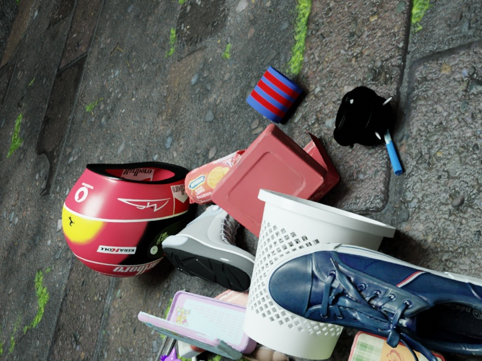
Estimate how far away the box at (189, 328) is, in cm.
100.5
